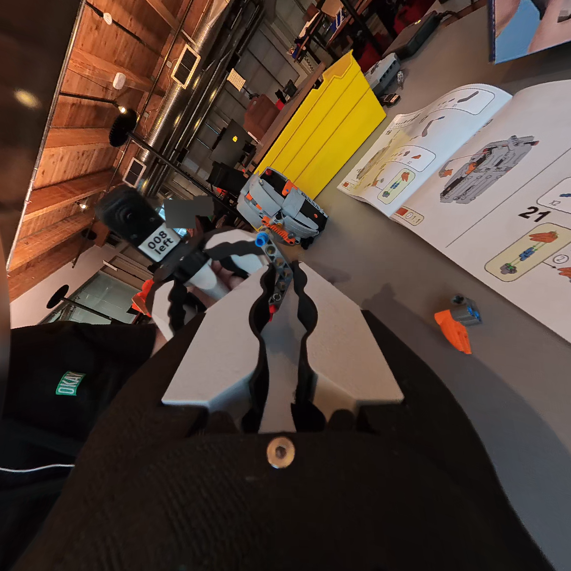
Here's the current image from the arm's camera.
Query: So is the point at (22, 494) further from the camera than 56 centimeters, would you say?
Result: no
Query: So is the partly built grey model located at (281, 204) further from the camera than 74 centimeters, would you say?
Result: no
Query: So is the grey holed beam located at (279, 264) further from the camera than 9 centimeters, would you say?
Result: yes
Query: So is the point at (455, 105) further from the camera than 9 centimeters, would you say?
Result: yes
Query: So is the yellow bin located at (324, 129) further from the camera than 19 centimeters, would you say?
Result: yes
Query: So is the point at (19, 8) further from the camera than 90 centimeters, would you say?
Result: yes
